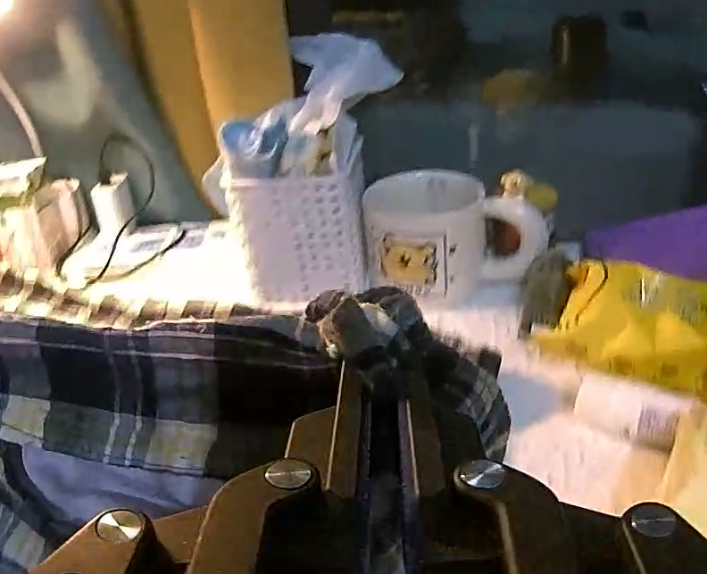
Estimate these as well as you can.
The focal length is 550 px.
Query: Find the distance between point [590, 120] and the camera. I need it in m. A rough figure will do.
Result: 0.51 meters
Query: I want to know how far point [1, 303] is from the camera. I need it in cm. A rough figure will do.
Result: 47 centimeters
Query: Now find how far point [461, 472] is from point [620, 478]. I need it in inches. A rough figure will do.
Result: 10 inches
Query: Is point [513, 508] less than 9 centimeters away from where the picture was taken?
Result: Yes
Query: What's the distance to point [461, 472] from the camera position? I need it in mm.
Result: 78 millimeters
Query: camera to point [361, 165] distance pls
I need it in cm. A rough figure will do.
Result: 44 centimeters
